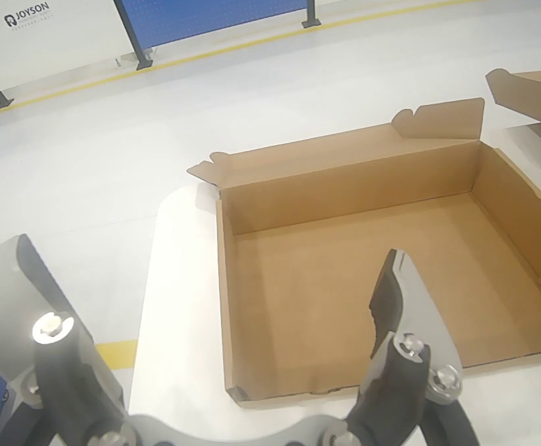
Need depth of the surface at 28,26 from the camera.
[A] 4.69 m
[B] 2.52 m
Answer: B
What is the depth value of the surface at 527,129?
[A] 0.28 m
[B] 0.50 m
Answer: B
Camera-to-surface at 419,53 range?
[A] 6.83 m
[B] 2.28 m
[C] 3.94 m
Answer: B
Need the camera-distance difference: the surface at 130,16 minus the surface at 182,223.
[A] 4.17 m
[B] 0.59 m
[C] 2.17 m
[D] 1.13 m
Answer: C
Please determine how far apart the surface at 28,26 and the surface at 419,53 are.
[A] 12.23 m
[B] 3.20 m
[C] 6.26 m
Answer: B
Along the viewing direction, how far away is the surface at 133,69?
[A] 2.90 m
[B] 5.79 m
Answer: A
